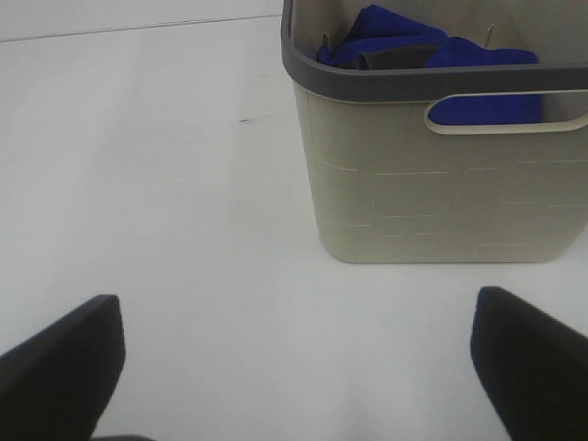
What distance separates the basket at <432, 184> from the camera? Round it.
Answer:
Around 0.31 m.
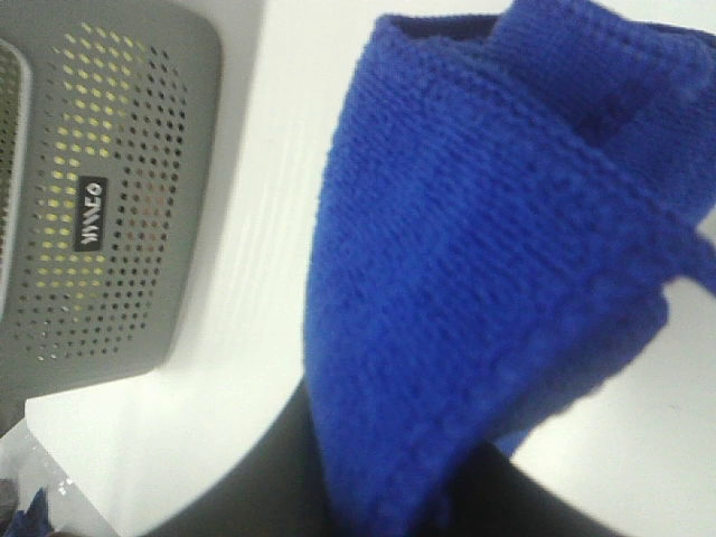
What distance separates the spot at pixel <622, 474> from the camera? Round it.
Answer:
Around 0.30 m.
